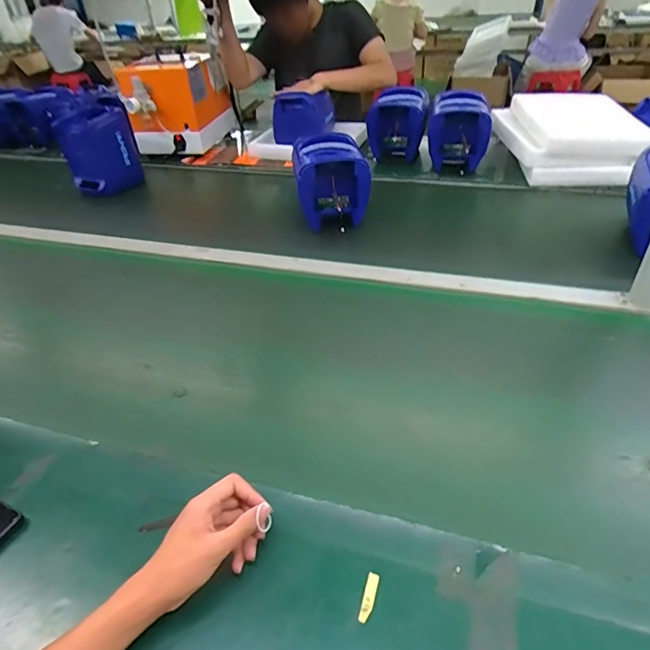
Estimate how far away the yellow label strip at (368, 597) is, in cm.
45.5
